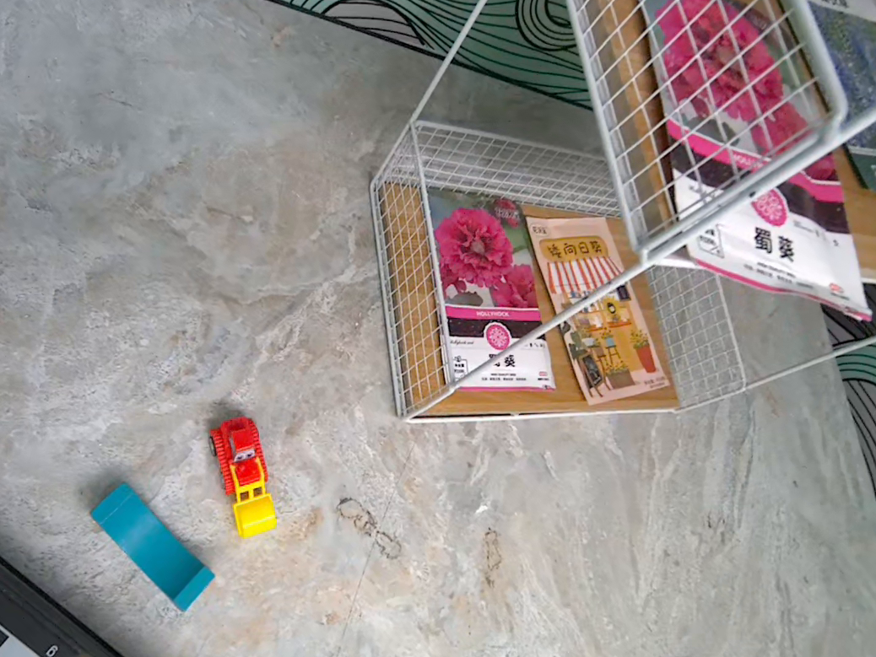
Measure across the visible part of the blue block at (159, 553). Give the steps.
True size ≈ 7.7 cm
Endpoints: (106, 497), (199, 595)
Apparent size = √((199 − 106)² + (595 − 497)²) = 135 px
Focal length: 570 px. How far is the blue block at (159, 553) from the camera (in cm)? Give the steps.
Distance = focal length × true size ÷ apparent size = 570 × 7.7 ÷ 135 = 32.5 cm
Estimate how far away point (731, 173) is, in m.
0.25
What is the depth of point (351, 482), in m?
0.42
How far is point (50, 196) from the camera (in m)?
0.39
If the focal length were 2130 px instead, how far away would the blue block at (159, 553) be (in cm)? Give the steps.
Distance = focal length × true size ÷ apparent size = 2130 × 7.7 ÷ 135 = 121.5 cm
